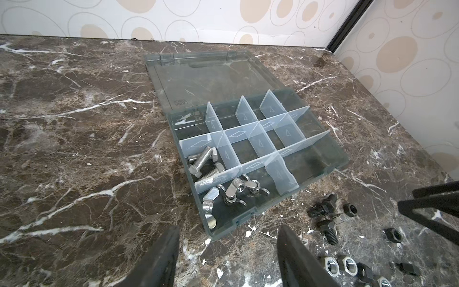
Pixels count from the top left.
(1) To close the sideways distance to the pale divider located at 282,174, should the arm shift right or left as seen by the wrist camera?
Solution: right
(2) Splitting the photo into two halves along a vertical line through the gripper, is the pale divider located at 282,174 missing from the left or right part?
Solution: left
